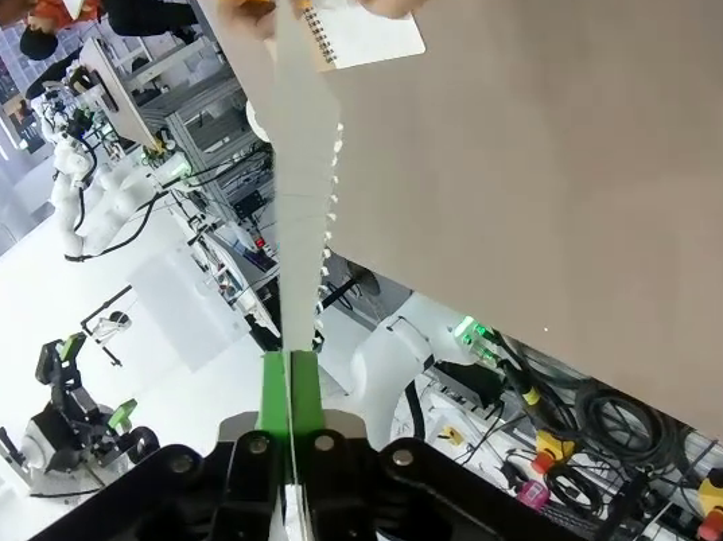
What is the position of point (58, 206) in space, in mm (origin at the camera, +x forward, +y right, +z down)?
(2061, -1474, -314)

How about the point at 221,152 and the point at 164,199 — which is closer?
the point at 221,152

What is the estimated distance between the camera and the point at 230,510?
0.263 feet

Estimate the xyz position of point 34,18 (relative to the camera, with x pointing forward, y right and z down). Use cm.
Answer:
(181.2, -161.0, -126.6)

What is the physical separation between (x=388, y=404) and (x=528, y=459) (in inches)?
16.95

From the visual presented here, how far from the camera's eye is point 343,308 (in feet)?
14.03

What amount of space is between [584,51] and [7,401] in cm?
368.5

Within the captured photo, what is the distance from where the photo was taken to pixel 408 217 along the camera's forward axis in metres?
0.59

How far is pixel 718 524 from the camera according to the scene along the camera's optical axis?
0.50 metres

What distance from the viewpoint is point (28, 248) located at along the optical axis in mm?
2822

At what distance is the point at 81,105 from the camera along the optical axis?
93.46 inches

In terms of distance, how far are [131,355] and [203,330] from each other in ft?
1.57

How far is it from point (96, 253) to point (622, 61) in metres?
2.36

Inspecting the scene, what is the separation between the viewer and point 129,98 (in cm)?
183.6

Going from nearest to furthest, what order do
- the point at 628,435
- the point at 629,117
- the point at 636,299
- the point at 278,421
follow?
the point at 278,421, the point at 629,117, the point at 636,299, the point at 628,435

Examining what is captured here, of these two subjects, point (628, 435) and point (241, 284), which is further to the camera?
point (241, 284)

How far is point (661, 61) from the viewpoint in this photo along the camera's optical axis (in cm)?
22.4
